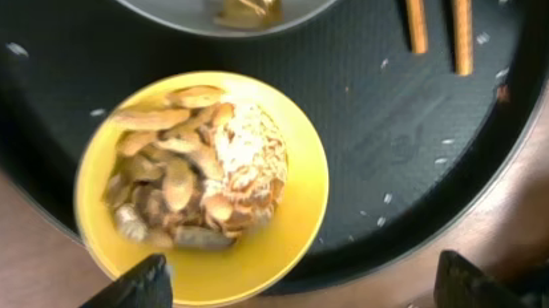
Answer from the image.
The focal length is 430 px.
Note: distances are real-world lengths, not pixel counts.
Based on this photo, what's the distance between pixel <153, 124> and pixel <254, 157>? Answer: I get 2.4 inches.
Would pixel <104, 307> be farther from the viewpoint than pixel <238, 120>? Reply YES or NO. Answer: NO
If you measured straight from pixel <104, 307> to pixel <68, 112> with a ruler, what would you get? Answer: It comes to 7.5 inches.
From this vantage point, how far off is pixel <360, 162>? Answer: Close to 11.2 inches.
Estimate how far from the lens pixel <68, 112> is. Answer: Around 9.4 inches.
